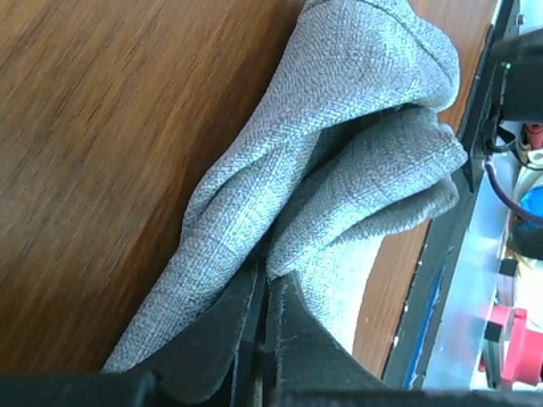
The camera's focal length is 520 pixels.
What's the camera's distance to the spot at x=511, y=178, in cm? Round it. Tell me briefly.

Measured from the camera, the spot at x=511, y=178 is 73 cm away.

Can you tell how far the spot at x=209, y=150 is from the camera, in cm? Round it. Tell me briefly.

The estimated depth of the spot at x=209, y=150 from the camera is 13 cm.

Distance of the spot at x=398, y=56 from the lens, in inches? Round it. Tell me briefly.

The estimated depth of the spot at x=398, y=56 from the camera is 5 in.

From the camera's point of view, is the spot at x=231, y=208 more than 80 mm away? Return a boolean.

true

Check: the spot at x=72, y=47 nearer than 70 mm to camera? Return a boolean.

false

